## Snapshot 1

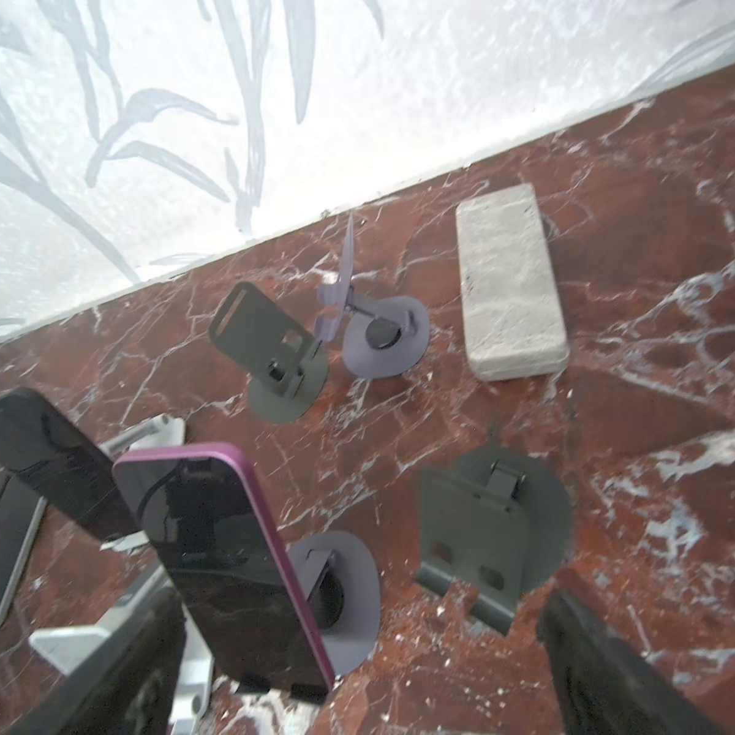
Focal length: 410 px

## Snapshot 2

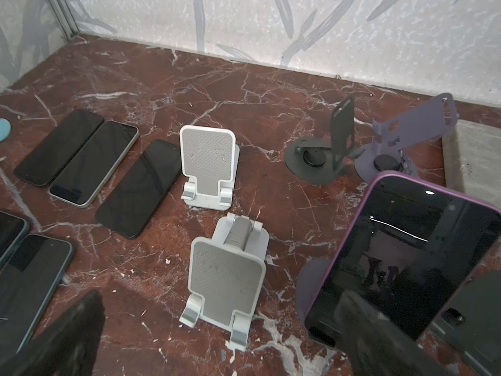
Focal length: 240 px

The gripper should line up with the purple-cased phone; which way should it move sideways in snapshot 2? right
